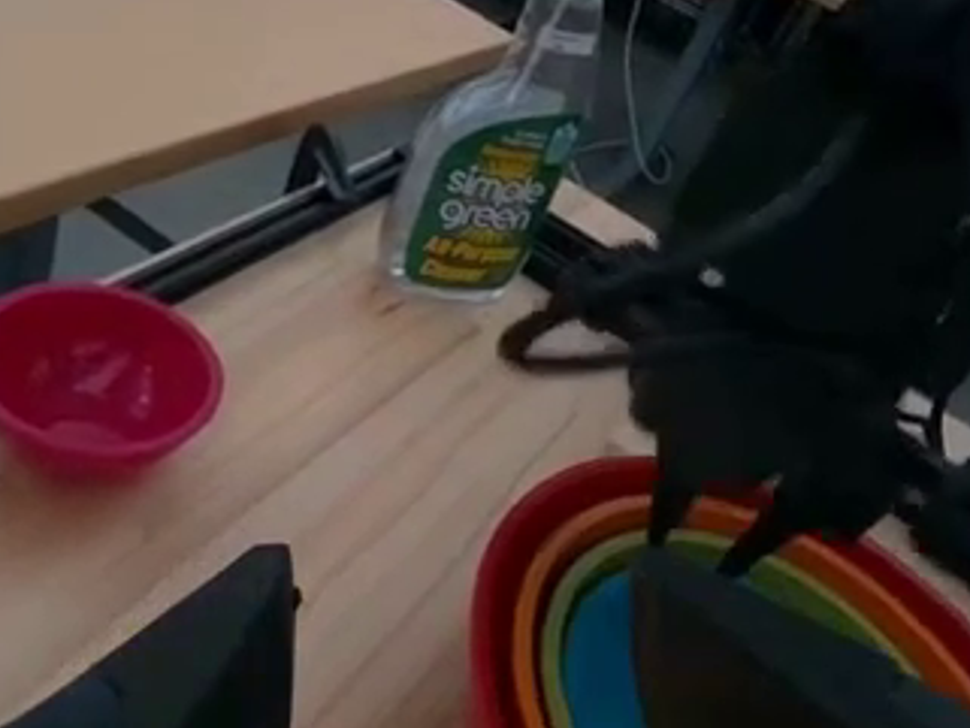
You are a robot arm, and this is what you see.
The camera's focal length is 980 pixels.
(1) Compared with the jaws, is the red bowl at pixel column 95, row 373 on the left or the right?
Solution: left
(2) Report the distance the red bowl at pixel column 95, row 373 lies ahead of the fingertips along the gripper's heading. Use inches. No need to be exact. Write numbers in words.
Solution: fifteen inches
